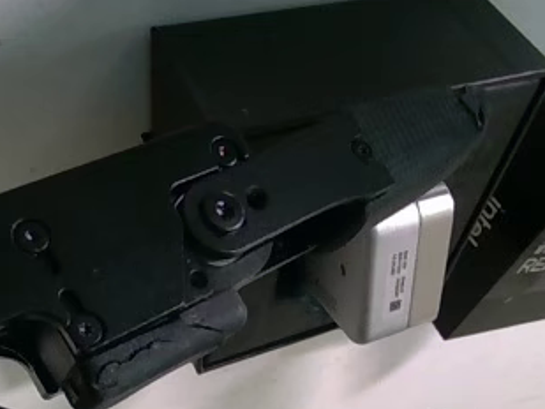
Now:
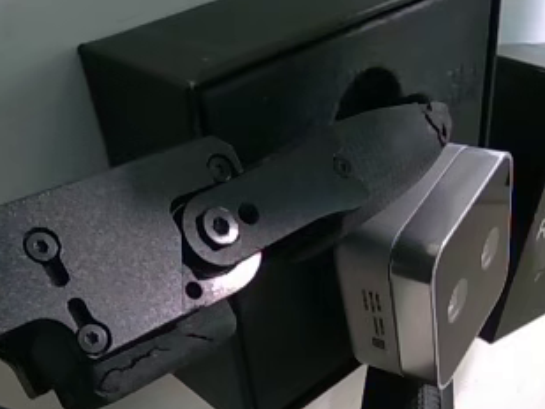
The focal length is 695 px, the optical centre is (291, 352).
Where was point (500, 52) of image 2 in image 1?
out of view
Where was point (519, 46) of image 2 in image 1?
out of view
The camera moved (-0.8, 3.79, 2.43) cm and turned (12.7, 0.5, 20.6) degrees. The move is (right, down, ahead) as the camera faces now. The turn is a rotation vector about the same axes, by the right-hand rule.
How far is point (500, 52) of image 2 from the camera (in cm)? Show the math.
Same point in image 1: out of view, so can't triangulate
Estimated depth ~ 22.2 cm
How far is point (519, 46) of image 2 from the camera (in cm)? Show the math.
Same point in image 1: out of view, so can't triangulate
Estimated depth ~ 23.5 cm
